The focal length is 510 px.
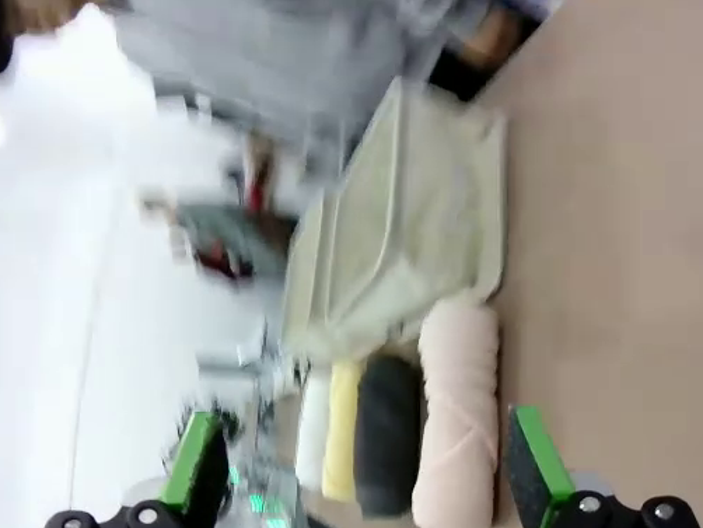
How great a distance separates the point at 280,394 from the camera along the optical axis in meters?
2.792

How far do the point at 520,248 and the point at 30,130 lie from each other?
5.354 m

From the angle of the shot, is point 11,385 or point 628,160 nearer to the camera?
point 628,160

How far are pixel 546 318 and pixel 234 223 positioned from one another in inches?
88.73

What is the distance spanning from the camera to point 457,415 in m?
0.434

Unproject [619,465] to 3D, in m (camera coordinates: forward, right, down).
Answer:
(0.301, 0.187, 0.140)

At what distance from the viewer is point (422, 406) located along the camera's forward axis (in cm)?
62.7

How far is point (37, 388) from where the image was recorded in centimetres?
392.0

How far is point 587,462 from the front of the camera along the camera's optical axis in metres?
0.333

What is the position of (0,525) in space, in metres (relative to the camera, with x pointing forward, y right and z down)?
(3.371, -3.220, 2.302)

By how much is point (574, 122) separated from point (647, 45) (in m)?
0.108

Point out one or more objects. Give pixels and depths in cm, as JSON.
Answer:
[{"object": "basket", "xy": [409, 235], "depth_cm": 48.1}, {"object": "pink towel", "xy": [458, 425], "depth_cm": 43.0}]

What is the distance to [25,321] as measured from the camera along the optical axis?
13.210 feet

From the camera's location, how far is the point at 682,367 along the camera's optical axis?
0.271 metres

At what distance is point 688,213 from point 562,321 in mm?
150

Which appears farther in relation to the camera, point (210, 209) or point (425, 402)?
point (210, 209)

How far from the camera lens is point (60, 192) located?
442.8 centimetres

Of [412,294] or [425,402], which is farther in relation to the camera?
[425,402]
